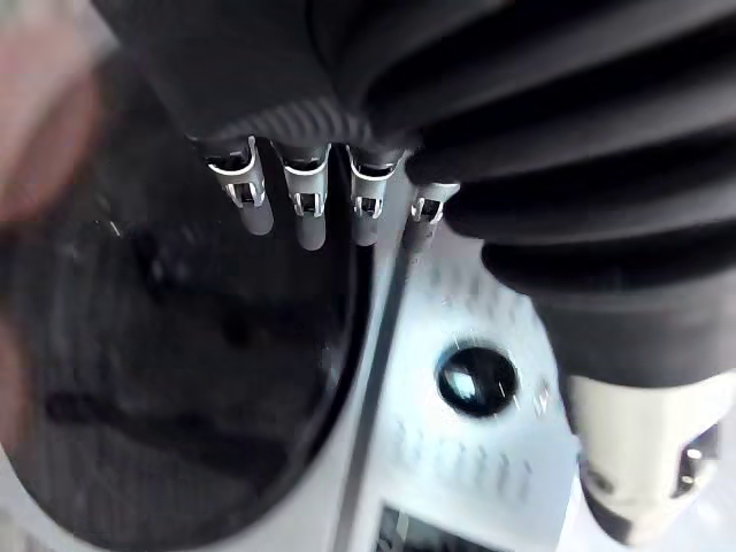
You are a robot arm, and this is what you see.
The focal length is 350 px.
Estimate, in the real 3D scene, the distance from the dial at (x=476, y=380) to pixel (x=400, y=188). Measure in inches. Somewhere around 4.9 in.
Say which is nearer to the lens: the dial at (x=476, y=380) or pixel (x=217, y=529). Closer: the dial at (x=476, y=380)
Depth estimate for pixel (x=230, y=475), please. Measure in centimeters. Its depth is about 25.5 cm.
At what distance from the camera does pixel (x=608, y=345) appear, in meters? 0.089 m from the camera.
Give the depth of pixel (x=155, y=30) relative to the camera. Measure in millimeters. Around 65 mm.
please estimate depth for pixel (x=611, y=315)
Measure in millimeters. About 81 mm from the camera.
